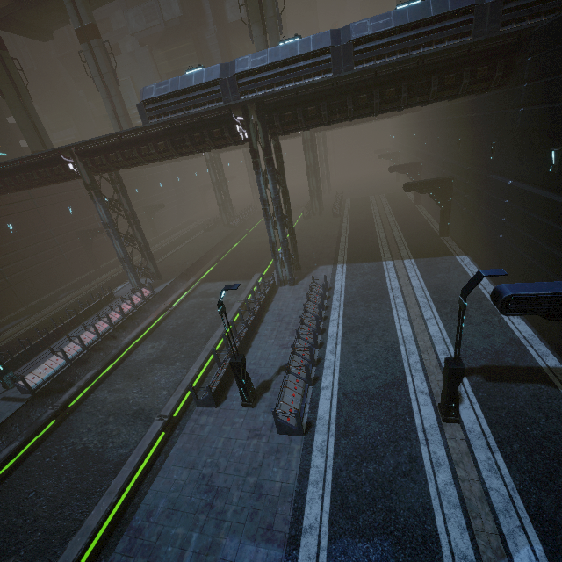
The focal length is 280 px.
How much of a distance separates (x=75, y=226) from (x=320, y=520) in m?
37.8

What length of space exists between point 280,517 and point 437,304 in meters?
13.0

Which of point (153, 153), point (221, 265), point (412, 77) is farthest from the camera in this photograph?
point (221, 265)

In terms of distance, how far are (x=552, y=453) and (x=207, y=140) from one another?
67.7 ft

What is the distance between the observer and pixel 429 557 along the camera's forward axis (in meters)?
6.89

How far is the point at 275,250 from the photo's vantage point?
20.2 m

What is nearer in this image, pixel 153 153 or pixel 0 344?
pixel 153 153

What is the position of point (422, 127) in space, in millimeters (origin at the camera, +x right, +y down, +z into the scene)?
(15724, -16990, 31156)

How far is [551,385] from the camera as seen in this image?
1030 centimetres

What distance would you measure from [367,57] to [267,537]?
1911cm

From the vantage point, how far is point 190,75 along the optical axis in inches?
622

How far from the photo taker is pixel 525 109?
484 inches

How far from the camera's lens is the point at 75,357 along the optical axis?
1762cm

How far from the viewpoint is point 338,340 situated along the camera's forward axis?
14711 mm

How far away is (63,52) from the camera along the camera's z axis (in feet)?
160

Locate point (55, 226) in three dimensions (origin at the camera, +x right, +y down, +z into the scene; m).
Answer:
(-25.01, -6.00, 31.20)

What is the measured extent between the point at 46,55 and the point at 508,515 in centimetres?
8283

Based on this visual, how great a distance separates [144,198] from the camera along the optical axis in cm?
4431

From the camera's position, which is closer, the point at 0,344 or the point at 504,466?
the point at 504,466

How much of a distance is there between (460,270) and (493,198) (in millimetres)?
4974

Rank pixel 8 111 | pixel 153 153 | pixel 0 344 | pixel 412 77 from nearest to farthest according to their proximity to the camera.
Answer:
1. pixel 412 77
2. pixel 153 153
3. pixel 0 344
4. pixel 8 111

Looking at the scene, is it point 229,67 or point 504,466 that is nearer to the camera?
point 504,466

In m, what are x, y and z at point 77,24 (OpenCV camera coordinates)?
(-18.35, -23.18, 25.36)
